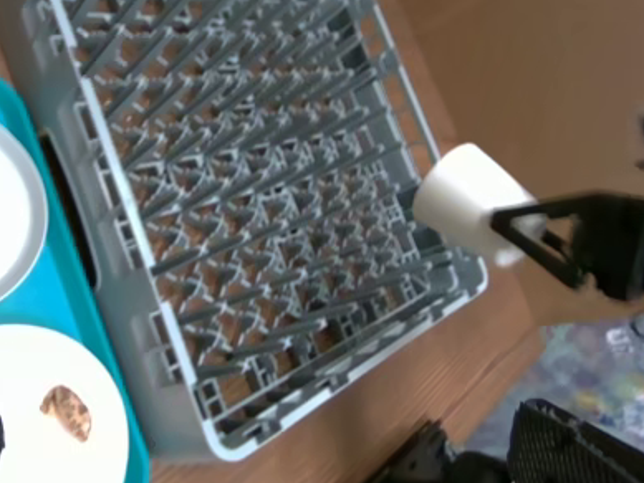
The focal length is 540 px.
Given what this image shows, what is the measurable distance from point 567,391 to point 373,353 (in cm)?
64.0

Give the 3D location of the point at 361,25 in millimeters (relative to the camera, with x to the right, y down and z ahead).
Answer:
(56, -315, 788)

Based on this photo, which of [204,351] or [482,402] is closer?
[204,351]

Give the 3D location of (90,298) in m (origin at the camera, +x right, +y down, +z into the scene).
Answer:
(-0.201, 0.050, 0.447)

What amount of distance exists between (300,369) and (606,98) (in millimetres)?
655

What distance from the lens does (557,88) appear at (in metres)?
0.921

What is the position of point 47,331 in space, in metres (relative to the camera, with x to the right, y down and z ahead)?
(-0.222, 0.073, 0.411)

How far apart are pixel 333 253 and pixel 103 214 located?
0.326 metres

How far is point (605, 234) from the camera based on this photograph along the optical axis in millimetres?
365

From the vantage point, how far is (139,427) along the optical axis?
1.492ft

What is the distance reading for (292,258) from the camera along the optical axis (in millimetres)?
638

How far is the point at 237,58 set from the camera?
666 millimetres

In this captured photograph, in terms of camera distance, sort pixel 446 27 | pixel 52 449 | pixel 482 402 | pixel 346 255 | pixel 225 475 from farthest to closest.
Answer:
pixel 446 27, pixel 482 402, pixel 346 255, pixel 225 475, pixel 52 449

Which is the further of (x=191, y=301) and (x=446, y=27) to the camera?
(x=446, y=27)

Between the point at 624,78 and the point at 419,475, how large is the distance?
0.657 meters

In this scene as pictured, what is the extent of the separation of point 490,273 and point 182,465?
2.187 feet

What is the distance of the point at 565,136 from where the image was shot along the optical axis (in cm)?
93.6

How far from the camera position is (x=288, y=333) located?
57.2 centimetres

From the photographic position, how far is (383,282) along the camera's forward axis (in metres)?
0.727

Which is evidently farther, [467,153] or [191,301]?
[191,301]

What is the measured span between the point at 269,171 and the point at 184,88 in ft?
0.511

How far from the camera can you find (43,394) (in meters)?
0.408

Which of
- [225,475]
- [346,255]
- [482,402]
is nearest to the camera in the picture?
[225,475]
